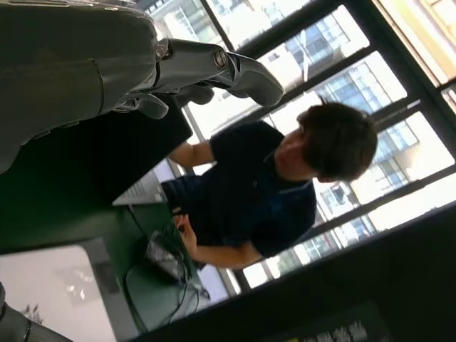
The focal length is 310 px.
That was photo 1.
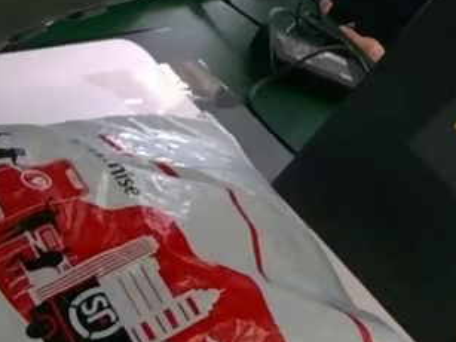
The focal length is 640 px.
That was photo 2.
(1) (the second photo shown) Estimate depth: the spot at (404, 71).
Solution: 33.9 centimeters
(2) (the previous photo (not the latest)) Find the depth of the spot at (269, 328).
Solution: 31.7 centimeters
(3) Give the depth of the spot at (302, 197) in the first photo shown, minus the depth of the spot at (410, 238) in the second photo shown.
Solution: 54.9 centimeters
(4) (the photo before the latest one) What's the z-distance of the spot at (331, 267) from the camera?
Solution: 30.7 centimeters
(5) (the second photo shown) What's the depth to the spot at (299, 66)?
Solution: 57.8 centimeters
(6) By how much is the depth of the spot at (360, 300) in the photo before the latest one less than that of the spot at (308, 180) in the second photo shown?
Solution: 10.0 centimeters
